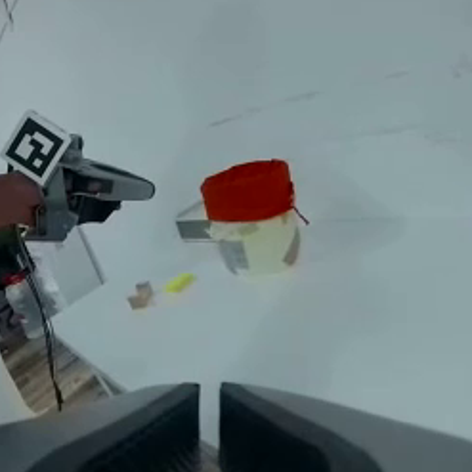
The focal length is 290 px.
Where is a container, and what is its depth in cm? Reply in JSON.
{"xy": [249, 201], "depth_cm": 50.6}
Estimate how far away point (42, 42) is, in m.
1.097
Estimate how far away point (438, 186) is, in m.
0.517
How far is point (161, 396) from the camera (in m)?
0.094
